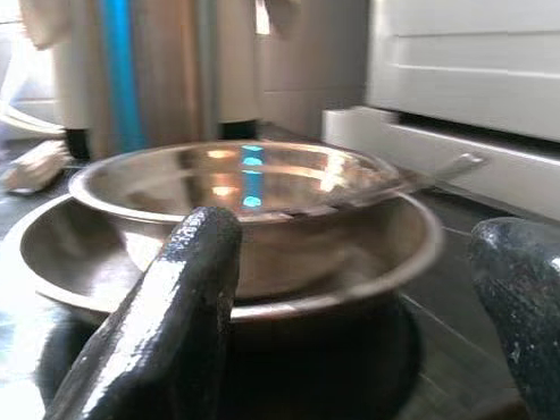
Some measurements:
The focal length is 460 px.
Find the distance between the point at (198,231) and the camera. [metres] 0.084 m
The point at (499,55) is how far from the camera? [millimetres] 383 mm
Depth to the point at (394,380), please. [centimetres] 16.2 cm
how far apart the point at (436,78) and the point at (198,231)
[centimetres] 41.9 cm
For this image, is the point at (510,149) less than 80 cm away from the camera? yes
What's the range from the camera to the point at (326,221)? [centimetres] 16.6 cm
